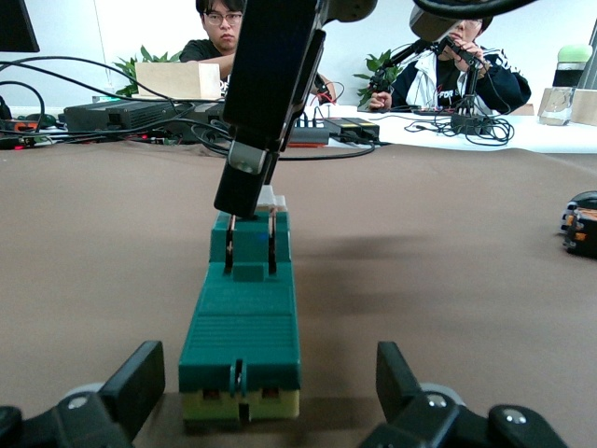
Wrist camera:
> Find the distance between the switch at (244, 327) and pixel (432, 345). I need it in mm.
Approximately 96 mm.
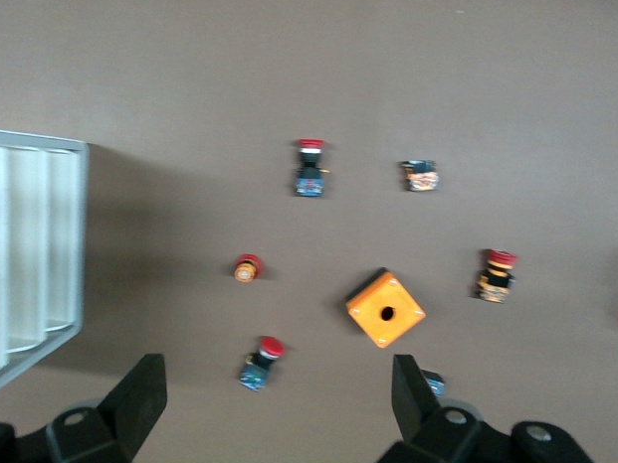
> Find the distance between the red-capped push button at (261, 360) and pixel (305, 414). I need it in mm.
Approximately 129 mm.
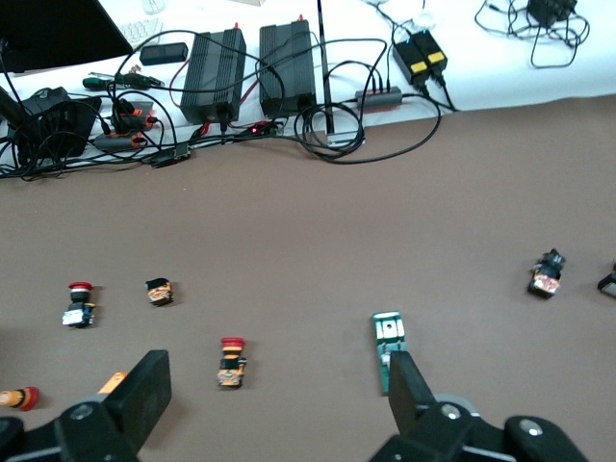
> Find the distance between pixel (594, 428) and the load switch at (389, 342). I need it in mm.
Approximately 298 mm.
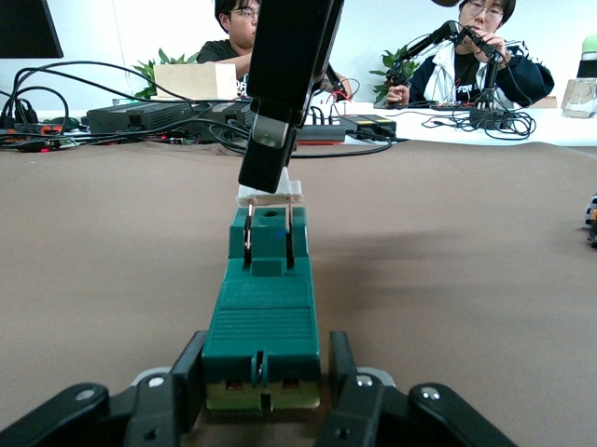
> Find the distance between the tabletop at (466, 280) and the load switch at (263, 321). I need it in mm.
Approximately 146 mm.
